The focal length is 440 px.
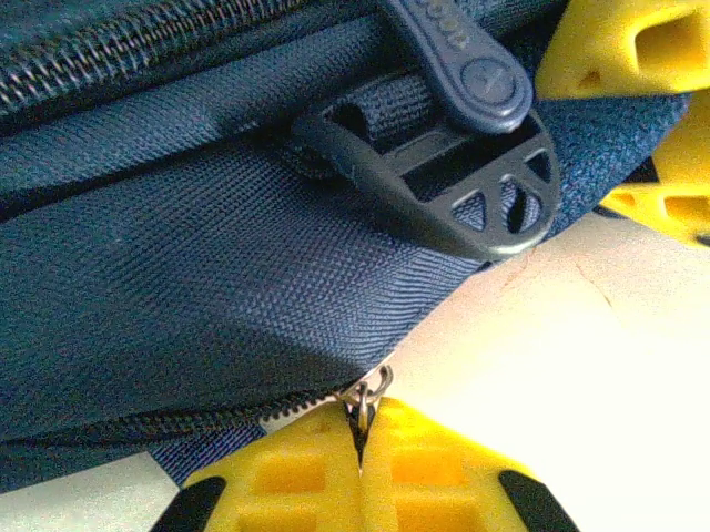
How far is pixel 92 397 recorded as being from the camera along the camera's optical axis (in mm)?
73

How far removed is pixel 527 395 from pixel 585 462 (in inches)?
1.06

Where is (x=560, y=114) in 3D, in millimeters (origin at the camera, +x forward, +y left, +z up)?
(95, -45, 33)

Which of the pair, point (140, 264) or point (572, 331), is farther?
point (572, 331)

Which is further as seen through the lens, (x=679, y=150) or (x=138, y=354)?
(x=679, y=150)

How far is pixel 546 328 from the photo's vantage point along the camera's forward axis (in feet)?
0.523

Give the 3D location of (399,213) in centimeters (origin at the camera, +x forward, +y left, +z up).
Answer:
(7.1, -0.7, 0.8)

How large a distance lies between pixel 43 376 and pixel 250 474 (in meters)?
0.037

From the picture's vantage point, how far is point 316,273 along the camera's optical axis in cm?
7.5

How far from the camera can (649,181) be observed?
0.350 feet

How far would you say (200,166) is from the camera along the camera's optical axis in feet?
0.246

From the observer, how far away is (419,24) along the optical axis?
71 mm

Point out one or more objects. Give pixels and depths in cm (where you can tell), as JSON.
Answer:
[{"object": "small metal ring", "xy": [373, 389]}, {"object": "table", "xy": [577, 366], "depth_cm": 15.5}, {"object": "black plastic buckle", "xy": [444, 187]}, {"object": "backpack", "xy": [188, 266], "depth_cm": 7.1}]

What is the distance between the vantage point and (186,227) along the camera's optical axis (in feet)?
0.236

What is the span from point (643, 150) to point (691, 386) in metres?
0.118

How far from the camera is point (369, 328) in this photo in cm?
8.4

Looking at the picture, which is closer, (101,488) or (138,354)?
(138,354)

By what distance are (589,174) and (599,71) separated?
0.068 ft
